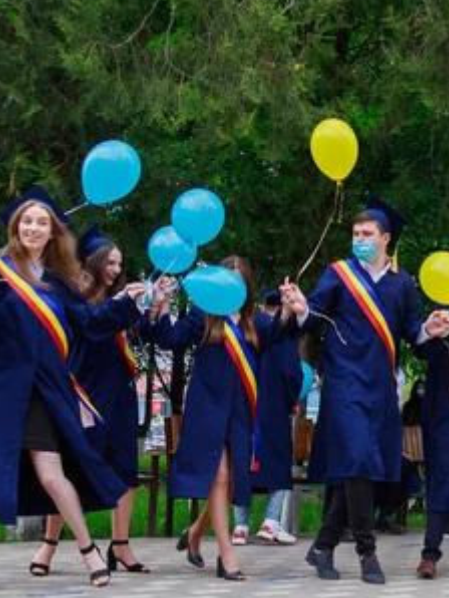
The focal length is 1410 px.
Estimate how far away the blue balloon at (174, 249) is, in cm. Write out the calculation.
Opposite edges: (151, 235), (189, 269)
Physical size: about 30.2 cm
Size in pixels = sqrt((189 - 151)^2 + (269 - 235)^2) = 51 px
Depth = focal length * physical size / size in pixels = 1410 * 30.2 / 51 = 834.9 cm
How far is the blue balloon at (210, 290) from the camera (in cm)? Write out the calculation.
Opposite edges: (184, 290), (246, 290)
Physical size: about 36.0 cm
Size in pixels = 246 - 184 = 62 px
Depth = focal length * physical size / size in pixels = 1410 * 36.0 / 62 = 818.7 cm
